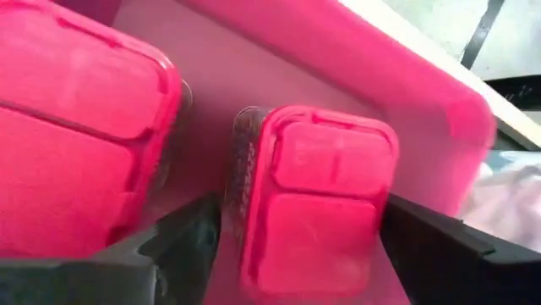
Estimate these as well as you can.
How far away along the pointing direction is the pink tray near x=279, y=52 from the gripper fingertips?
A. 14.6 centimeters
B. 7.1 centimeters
B.

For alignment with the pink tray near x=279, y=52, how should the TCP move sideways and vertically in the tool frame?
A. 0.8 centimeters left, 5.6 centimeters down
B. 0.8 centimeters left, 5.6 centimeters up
B.

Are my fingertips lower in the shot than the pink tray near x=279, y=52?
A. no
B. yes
B.

